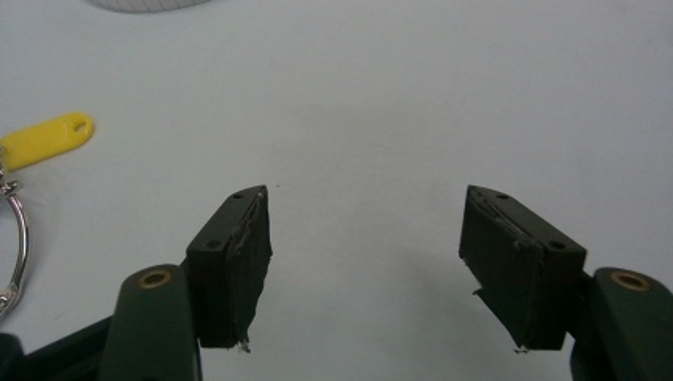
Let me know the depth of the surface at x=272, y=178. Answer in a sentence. Relative to the camera, the surface at x=272, y=178 sits at a depth of 15.2 centimeters.
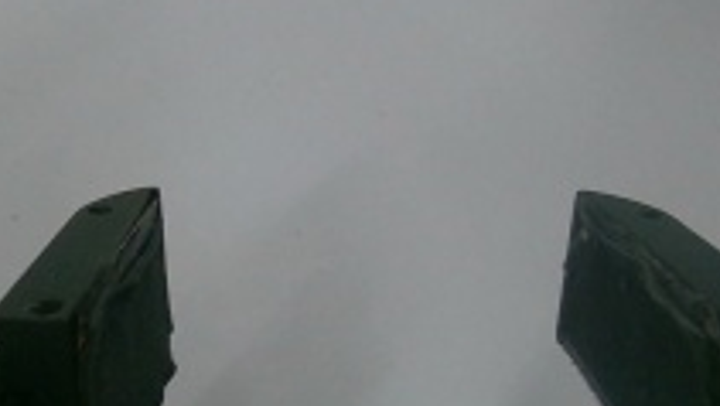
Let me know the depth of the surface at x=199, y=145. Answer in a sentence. Relative to the camera, the surface at x=199, y=145 sits at a depth of 17.1 centimeters.
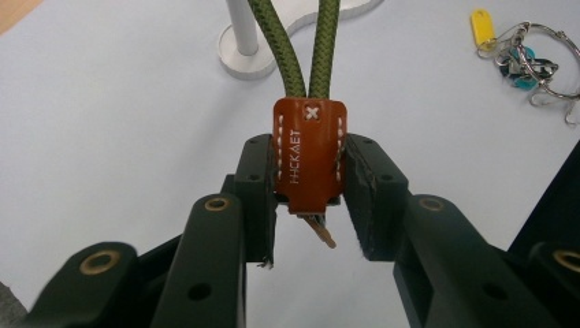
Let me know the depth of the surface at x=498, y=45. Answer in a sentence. Relative to the camera, the surface at x=498, y=45 sits at a depth of 30.2 centimeters.
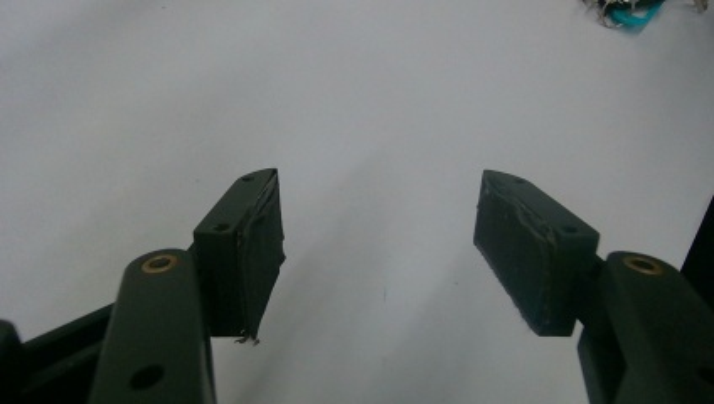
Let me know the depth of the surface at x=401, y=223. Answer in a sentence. Relative to the camera, the surface at x=401, y=223 sits at a depth of 16.1 centimeters.
